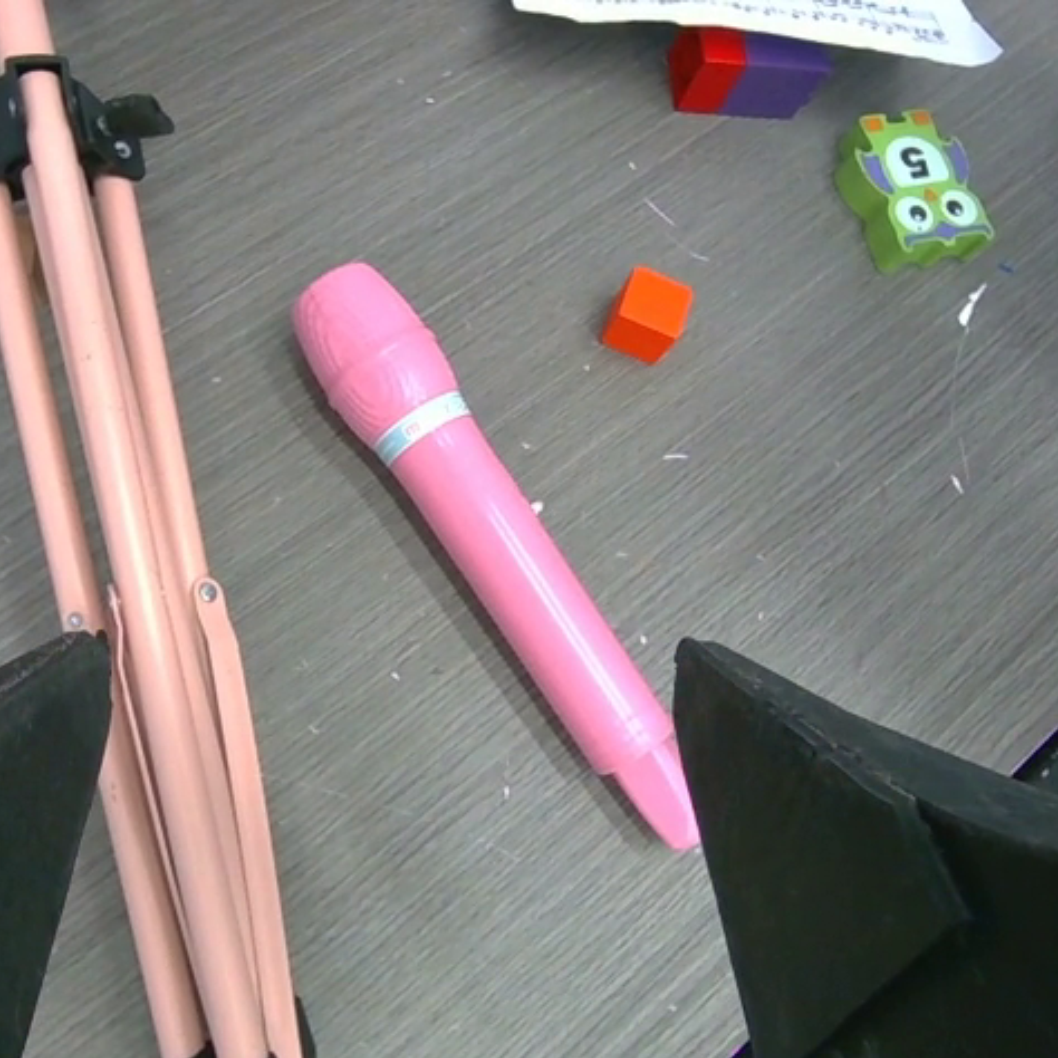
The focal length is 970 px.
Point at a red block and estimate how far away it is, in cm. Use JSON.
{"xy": [710, 50], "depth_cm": 40.8}
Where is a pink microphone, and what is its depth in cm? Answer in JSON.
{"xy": [376, 358], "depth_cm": 33.4}
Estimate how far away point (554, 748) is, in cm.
34.7
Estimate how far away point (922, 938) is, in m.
0.079
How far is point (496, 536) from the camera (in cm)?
33.3
